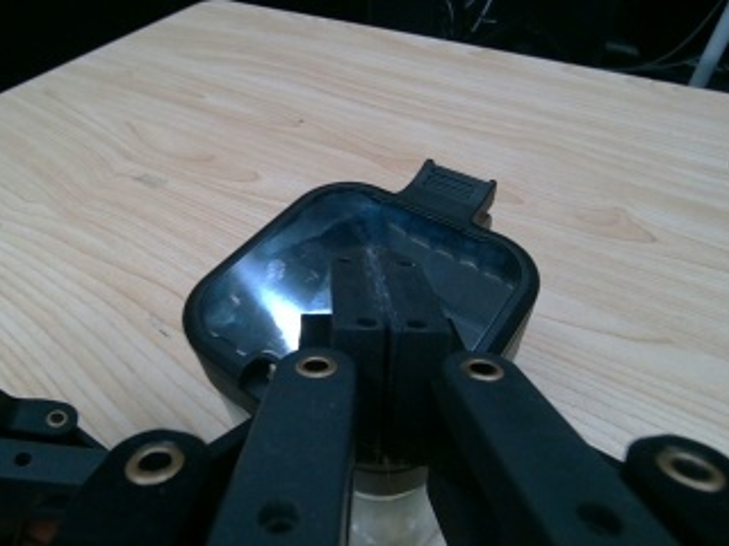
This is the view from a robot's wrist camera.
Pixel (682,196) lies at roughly 0.279 meters from the camera.
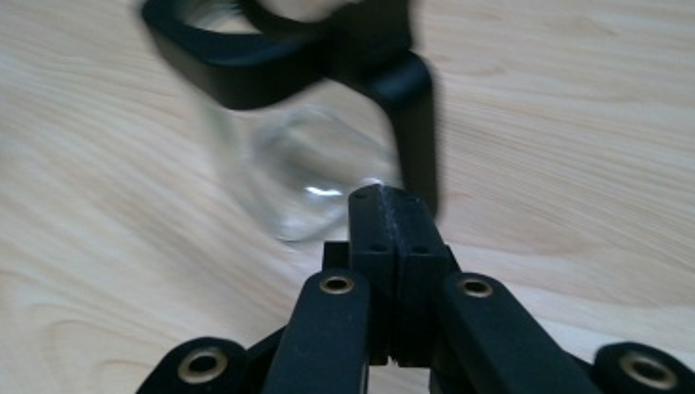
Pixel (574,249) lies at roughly 0.153 meters from the camera.
